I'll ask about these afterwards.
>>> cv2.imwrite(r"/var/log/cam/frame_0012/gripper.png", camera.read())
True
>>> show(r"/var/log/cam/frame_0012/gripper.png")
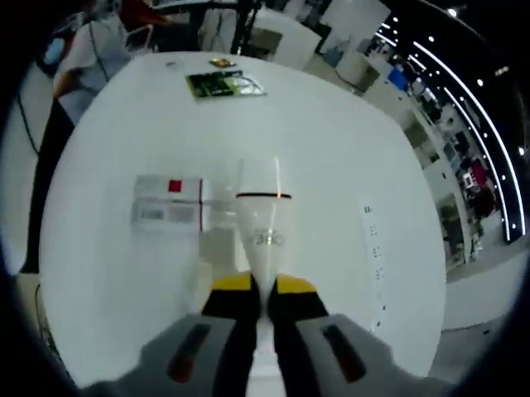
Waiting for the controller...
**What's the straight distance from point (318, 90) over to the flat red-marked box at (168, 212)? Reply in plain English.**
Roughly 50.3 cm.

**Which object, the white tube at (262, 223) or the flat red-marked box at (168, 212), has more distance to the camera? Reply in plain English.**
The farther one is the flat red-marked box.

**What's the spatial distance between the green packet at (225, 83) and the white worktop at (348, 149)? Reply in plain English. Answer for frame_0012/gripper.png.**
They're about 30.2 cm apart.

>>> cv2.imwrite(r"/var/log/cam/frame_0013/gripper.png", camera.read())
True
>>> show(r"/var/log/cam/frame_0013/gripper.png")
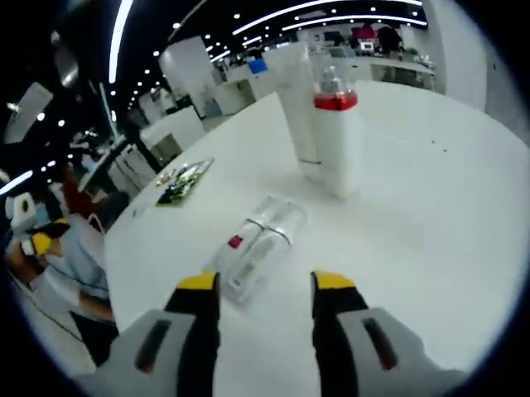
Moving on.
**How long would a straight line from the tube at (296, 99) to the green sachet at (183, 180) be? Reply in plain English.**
Approximately 31.9 cm.

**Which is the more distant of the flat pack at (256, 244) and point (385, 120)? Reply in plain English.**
I think point (385, 120).

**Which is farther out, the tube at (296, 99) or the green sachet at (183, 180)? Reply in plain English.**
The green sachet is more distant.

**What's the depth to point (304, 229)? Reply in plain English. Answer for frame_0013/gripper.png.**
The depth is 19.5 cm.

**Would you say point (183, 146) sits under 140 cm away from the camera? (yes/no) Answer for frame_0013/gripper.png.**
No

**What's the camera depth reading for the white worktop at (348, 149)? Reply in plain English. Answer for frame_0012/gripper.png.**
The white worktop at (348, 149) sits about 34.5 cm away.

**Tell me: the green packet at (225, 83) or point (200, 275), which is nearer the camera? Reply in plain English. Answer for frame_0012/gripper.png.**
Point (200, 275) is closer.

